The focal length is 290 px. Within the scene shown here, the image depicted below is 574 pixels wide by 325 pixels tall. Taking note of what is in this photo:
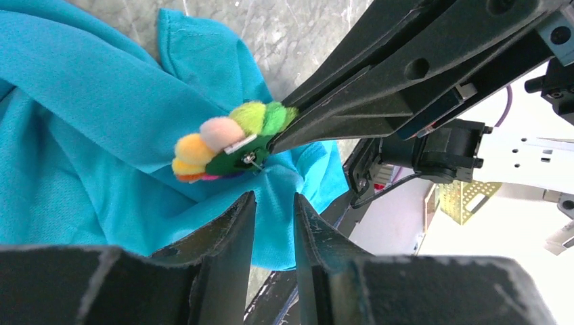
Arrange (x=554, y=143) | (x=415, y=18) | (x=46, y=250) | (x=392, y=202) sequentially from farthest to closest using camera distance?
(x=392, y=202) > (x=554, y=143) > (x=415, y=18) > (x=46, y=250)

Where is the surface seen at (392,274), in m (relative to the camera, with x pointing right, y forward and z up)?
(0.012, 0.032, -0.012)

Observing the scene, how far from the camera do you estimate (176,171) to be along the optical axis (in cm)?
14.1

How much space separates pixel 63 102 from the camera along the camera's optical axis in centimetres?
12.8

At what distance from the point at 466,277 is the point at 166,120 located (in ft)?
0.539

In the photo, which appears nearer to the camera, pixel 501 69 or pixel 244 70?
pixel 501 69

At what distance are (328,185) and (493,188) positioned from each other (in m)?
0.870

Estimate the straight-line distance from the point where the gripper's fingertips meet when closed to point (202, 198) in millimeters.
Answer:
72

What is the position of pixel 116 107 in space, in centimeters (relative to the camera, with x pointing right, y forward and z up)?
(-8.4, 14.4, 2.8)

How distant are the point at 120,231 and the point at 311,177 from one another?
0.506 ft

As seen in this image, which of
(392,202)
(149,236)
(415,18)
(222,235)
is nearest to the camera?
(222,235)

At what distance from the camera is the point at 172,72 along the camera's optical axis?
0.623 ft

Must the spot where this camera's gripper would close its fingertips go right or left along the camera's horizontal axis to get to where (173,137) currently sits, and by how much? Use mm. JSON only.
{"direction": "left", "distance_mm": 59}

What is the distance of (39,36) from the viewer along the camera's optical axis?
127 millimetres

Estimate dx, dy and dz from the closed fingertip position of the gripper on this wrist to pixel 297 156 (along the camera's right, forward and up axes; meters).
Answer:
(0.016, 0.108, 0.025)

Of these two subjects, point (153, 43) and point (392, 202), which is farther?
point (392, 202)

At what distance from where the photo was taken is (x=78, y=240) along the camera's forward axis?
16.7 cm

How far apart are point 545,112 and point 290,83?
0.621 m

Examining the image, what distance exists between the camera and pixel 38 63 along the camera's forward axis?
0.123 metres

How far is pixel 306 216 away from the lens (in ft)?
0.352

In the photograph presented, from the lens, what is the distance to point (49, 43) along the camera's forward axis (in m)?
0.128

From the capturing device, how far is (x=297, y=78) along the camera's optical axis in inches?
12.30

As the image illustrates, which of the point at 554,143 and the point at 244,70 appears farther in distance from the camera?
the point at 554,143

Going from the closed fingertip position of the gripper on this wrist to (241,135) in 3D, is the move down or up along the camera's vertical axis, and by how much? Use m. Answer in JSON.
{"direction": "up", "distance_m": 0.030}

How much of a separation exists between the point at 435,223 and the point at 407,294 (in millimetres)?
1041

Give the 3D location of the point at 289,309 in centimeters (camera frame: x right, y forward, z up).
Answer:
(0.4, 38.0, -18.9)

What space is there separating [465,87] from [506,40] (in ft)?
0.116
